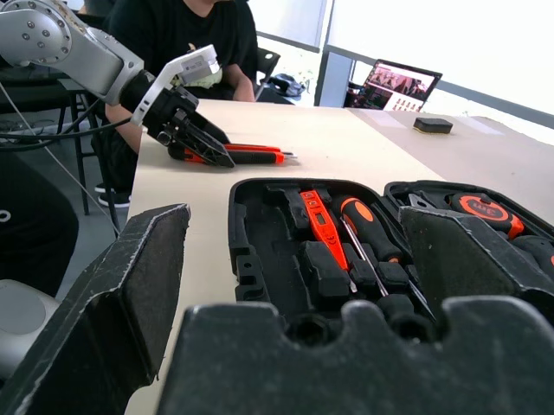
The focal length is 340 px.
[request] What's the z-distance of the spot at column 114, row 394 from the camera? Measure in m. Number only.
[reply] 0.06
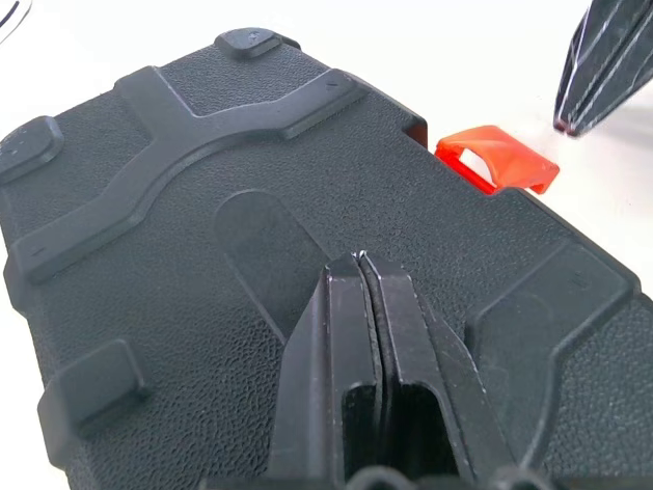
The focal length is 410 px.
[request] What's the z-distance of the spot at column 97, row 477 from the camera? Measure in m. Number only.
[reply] 0.09
